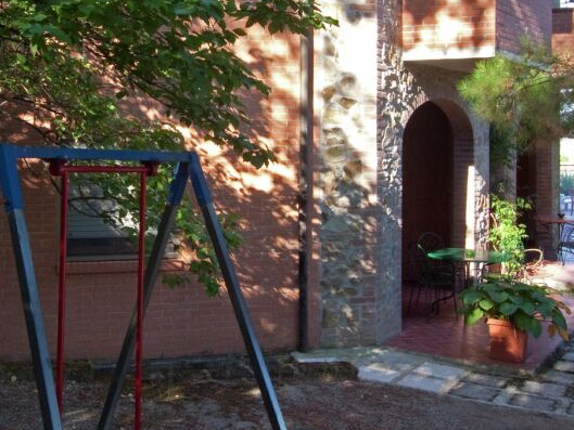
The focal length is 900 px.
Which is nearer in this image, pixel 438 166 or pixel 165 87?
pixel 165 87

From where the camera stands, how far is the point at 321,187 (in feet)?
29.6

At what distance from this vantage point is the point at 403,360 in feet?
29.5

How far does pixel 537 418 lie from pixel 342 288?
2.40 meters

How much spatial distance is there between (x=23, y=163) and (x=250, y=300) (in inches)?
98.9

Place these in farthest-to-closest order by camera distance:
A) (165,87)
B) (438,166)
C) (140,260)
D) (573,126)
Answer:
(438,166), (573,126), (165,87), (140,260)

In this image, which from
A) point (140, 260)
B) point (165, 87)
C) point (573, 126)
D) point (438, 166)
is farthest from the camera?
point (438, 166)

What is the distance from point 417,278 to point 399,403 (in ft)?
15.5

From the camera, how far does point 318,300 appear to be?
9.09m

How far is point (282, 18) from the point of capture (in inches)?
223

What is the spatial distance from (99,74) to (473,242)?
21.2ft

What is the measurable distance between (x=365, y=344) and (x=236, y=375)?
158 cm

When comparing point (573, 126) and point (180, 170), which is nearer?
point (180, 170)

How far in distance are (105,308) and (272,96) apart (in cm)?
254

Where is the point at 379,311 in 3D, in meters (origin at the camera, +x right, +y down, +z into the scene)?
(0.92, 0.96, 9.46)

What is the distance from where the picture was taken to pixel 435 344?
31.8 feet

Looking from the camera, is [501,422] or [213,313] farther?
[213,313]

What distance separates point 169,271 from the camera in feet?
24.6

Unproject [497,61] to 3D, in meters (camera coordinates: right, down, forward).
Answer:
(1.98, -1.46, 8.59)

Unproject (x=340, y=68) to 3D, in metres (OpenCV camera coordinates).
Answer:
(0.53, -1.46, 8.98)

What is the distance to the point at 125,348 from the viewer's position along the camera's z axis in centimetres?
461

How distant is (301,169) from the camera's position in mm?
8895

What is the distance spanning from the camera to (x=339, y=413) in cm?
731
